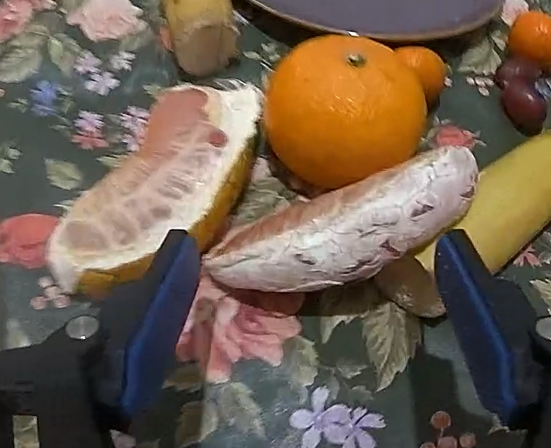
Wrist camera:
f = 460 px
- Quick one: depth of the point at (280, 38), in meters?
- 0.235 meters
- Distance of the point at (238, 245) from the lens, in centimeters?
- 14.8 centimeters
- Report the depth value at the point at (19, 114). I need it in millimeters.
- 191 millimeters
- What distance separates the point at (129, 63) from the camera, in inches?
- 8.7 inches
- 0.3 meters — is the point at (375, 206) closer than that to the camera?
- Yes
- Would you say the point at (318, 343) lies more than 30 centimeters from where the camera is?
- No
